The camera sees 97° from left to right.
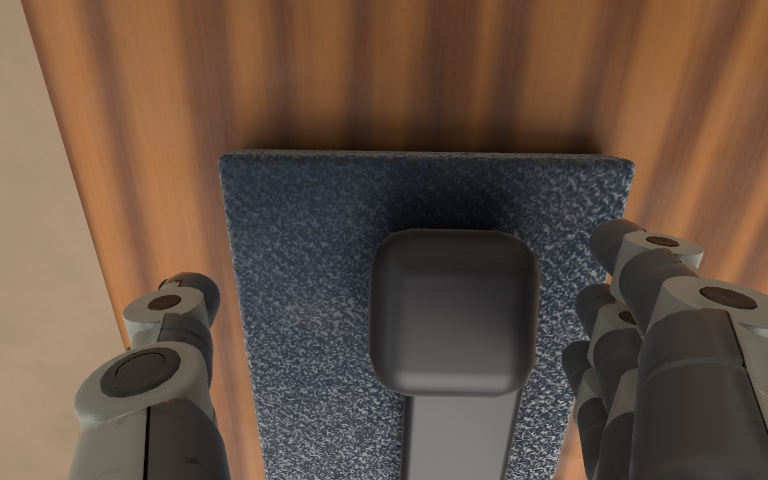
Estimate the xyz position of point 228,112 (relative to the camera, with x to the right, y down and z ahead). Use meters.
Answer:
(-0.098, -0.080, 0.216)

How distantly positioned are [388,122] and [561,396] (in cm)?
22.8

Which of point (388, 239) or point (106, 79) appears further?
point (106, 79)

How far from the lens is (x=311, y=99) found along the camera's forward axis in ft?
0.70

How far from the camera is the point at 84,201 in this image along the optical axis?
23.8cm

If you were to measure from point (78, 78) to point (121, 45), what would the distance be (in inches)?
1.41

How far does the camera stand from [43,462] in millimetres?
1447

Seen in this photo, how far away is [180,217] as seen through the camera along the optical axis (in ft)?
0.79

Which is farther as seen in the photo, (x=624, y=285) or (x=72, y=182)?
(x=72, y=182)

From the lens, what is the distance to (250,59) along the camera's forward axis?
20.6cm

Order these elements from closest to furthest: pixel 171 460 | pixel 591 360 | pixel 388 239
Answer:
pixel 171 460
pixel 591 360
pixel 388 239

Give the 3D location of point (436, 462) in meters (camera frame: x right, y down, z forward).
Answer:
(0.038, 0.161, 0.249)

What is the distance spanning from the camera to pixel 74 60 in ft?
0.68

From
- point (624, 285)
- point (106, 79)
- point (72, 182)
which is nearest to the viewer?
point (624, 285)

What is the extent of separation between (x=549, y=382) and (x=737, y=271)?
0.16 meters

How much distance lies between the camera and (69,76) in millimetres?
210

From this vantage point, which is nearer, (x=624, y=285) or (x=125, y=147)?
(x=624, y=285)

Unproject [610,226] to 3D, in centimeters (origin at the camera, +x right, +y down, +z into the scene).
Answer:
(9.0, -0.5, 13.7)

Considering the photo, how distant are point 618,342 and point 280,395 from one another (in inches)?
8.69

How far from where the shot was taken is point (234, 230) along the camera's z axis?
0.21 m

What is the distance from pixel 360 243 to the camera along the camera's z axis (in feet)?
0.69

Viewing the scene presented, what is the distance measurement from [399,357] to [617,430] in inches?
3.83

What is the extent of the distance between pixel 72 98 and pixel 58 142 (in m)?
1.09
